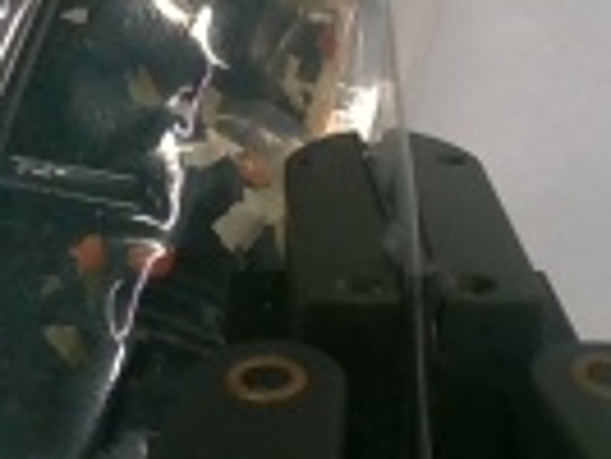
Q: Depth to the surface at [383, 227], please. (Unit: centimeters) Roughly is fine. Format: JSON
A: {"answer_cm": 9}
Q: Which has the larger distance to the camera, the surface at [328, 369] or the surface at [236, 199]? Format: JSON
A: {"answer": "surface at [236, 199]"}
Q: When you look at this picture and think about how far things are from the camera, which would you say is nearer, the surface at [314, 360] or the surface at [562, 75]? Format: JSON
A: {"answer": "surface at [314, 360]"}
Q: Camera distance of the surface at [594, 360] (centimeters)? Roughly is fine. Format: JSON
A: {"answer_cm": 7}
Q: How far away from the viewer does the surface at [328, 319] sit (centimeters)? Roughly is fine. Format: JSON
A: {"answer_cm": 8}
Q: How far from the surface at [328, 369] is the surface at [236, 199] (centimeters)? Roughly is fine. Format: JSON
A: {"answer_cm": 5}
